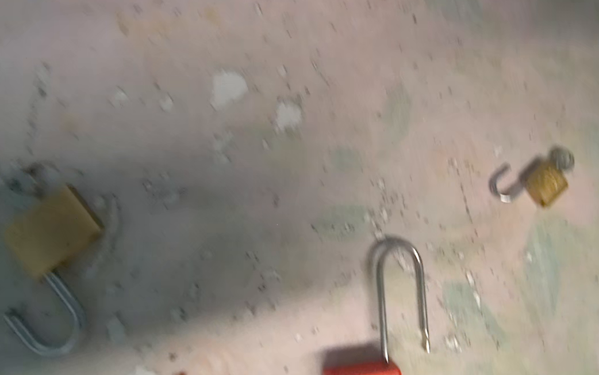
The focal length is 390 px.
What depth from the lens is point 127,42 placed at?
0.727 ft

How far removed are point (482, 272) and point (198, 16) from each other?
211mm

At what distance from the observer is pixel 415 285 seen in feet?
0.699

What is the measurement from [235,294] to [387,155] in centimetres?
10.8

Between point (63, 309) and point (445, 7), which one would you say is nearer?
point (63, 309)

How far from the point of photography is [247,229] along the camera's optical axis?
0.214 meters

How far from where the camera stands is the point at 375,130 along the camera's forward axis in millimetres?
221

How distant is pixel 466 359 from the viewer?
8.27 inches

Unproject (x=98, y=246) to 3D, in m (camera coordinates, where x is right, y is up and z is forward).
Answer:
(-0.097, -0.027, 0.212)

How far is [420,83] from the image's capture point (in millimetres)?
224

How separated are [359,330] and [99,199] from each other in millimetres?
148

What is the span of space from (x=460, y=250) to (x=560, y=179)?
0.243 ft

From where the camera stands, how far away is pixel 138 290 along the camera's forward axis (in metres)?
0.210

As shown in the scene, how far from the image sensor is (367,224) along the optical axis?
21.5cm

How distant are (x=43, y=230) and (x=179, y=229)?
0.058 meters

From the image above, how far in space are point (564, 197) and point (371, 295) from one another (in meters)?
0.135

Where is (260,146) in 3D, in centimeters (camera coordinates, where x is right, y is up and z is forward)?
(-2.0, 2.1, 21.8)

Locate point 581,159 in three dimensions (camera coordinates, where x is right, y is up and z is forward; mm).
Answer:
(181, 16, 223)

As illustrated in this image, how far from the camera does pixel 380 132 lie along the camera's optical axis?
0.723ft

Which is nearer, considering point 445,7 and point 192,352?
point 192,352
